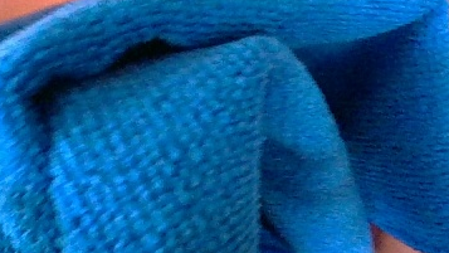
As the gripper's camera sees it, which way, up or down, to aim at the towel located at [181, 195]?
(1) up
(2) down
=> (1)
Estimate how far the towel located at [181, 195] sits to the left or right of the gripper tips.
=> left: 1.1 cm
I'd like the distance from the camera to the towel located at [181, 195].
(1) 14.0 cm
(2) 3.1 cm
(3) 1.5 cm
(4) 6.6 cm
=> (4)
